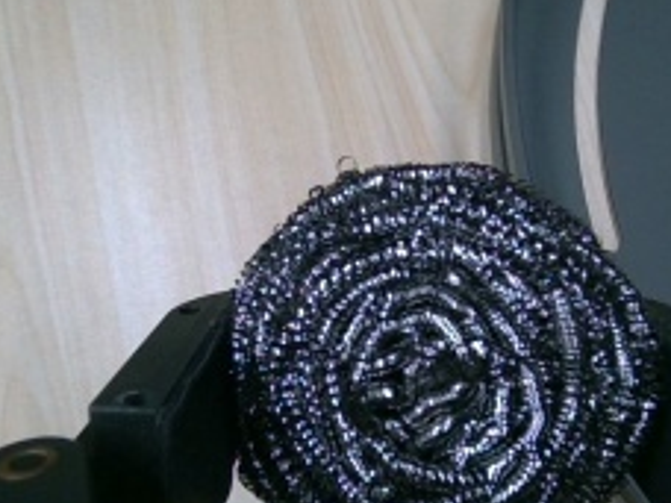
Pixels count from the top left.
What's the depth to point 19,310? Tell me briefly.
Looks like 21.8 cm.

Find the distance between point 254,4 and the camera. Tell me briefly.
The depth is 23.3 cm.

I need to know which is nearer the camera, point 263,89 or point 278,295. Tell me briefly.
The closer one is point 278,295.

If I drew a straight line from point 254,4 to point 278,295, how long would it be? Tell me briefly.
It's about 18.6 cm.

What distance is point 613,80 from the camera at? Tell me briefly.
Approximately 20.9 cm.

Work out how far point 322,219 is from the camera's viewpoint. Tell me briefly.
It's about 7.4 cm away.

